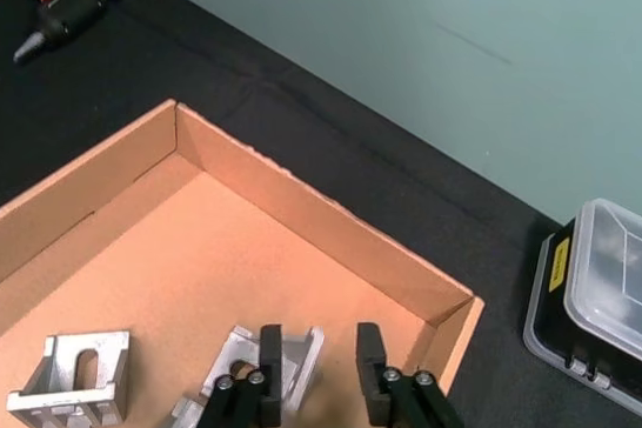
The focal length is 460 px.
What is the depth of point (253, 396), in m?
0.13
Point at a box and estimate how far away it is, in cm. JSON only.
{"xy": [172, 236], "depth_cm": 25.5}
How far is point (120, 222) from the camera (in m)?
0.25
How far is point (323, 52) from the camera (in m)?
0.70
